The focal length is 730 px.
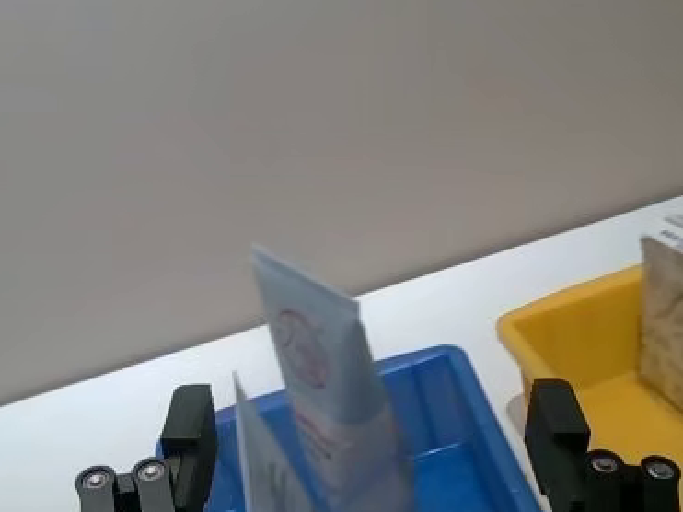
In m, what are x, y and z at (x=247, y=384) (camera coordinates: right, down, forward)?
(-0.071, 0.097, 0.543)

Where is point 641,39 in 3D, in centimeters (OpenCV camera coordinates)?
(23.6, -16.9, 58.1)

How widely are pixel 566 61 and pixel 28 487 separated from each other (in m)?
0.506

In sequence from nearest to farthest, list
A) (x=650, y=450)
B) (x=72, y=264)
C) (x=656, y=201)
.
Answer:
1. (x=650, y=450)
2. (x=72, y=264)
3. (x=656, y=201)

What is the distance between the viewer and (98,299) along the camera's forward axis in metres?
0.542

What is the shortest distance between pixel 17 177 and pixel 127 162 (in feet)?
0.238

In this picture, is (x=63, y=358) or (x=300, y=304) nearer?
(x=300, y=304)

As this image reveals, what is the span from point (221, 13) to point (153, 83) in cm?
6.4

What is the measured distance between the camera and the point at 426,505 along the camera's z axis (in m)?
0.403

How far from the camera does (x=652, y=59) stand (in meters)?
0.592

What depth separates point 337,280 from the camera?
59.1 centimetres

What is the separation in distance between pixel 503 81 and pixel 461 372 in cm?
26.3

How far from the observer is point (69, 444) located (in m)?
0.522

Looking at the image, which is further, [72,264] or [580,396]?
[72,264]

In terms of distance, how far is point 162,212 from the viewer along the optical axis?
52.9cm

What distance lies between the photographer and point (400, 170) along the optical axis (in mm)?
569

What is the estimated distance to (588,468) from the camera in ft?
0.489

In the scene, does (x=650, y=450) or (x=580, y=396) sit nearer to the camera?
(x=650, y=450)

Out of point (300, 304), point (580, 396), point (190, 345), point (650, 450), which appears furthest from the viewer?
point (190, 345)

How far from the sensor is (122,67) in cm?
48.5

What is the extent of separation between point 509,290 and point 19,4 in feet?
1.308

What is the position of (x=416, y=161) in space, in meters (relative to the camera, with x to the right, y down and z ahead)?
(0.059, -0.072, 0.570)

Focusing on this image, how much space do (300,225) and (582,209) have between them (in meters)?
0.250
